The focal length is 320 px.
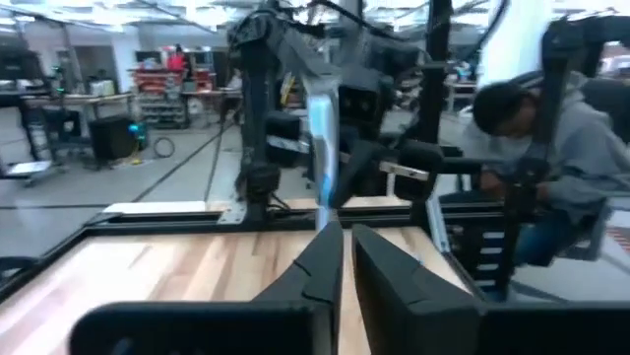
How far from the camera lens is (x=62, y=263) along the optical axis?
1.904 ft

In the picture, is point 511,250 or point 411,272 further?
point 511,250

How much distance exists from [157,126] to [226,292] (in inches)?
186.99

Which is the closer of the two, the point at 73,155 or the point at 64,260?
the point at 64,260

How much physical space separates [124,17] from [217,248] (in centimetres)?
469.7

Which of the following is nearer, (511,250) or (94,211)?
(511,250)

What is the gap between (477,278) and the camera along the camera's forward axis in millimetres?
752

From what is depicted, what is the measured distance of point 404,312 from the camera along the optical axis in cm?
6.0

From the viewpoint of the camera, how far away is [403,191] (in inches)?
13.10

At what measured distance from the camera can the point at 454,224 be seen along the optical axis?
71.5 centimetres

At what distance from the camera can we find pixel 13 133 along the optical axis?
3509 mm

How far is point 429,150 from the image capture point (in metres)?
0.31

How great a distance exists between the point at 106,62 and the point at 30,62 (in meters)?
0.86

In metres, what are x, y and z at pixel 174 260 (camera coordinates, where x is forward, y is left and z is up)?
(0.590, 0.266, -0.149)

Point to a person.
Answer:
(555, 148)

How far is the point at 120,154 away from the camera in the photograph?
3854 millimetres

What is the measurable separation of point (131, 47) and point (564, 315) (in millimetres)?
5171

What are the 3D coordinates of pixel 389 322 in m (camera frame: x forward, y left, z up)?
(0.068, -0.015, -0.031)
